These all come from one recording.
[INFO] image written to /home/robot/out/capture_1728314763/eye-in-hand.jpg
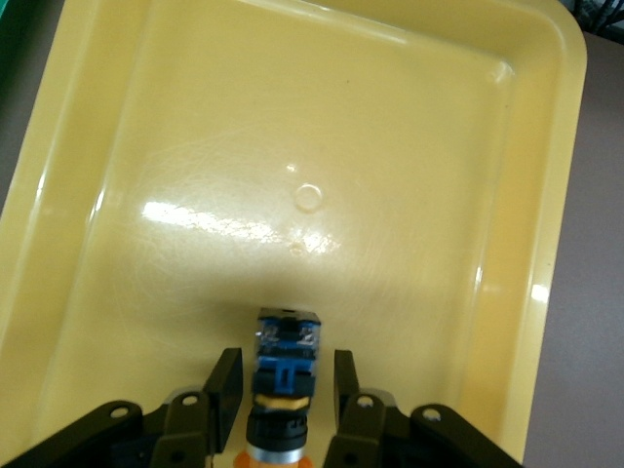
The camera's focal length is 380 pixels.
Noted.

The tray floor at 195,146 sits 20.4 centimeters from the camera.
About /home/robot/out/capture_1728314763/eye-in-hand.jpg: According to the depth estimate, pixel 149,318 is 19.4 centimeters from the camera.
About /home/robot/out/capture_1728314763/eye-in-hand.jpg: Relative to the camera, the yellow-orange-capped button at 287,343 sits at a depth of 17.0 centimeters.
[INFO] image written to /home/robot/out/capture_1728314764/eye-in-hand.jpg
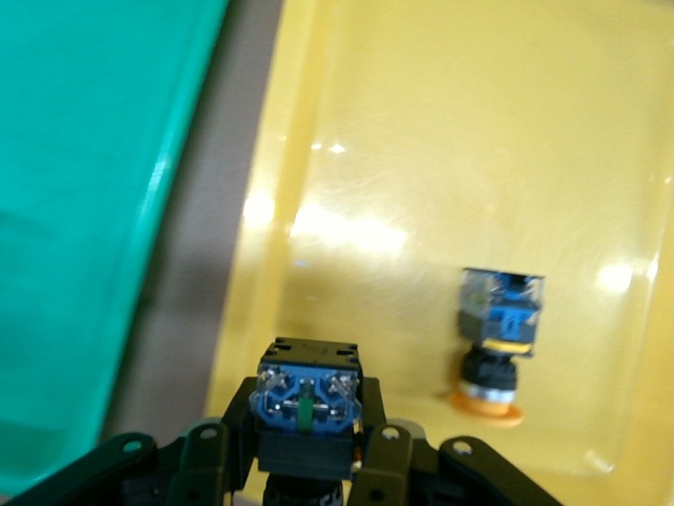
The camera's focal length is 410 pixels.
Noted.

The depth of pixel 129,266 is 19.7 centimeters.
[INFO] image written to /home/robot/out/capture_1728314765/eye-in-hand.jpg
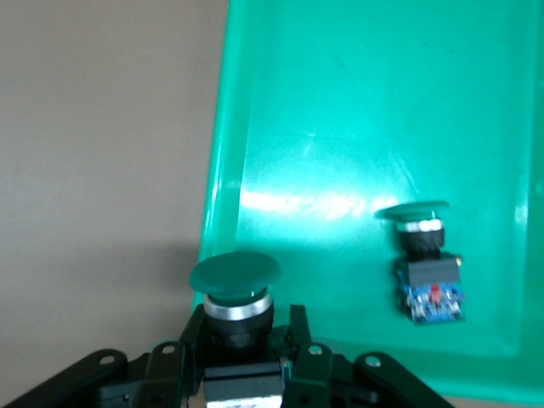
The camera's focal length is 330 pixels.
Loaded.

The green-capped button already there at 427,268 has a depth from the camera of 21.1 centimeters.
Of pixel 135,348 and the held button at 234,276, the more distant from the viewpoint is pixel 135,348.
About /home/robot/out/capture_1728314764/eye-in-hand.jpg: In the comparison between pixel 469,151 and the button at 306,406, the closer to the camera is the button at 306,406.
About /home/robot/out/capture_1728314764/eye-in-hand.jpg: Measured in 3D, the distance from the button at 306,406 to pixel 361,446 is 2.1 centimeters.
